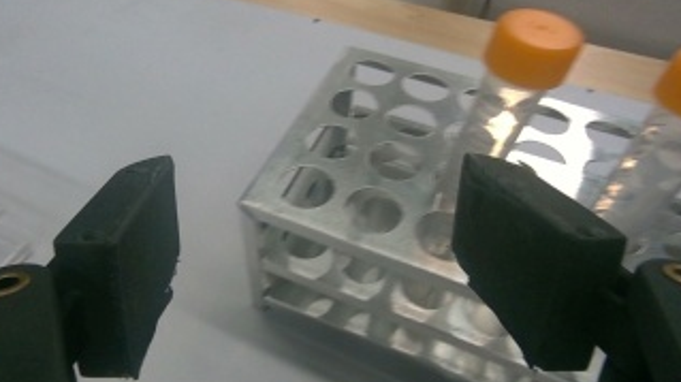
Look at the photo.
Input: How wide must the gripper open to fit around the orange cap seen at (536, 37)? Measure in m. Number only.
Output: 0.020
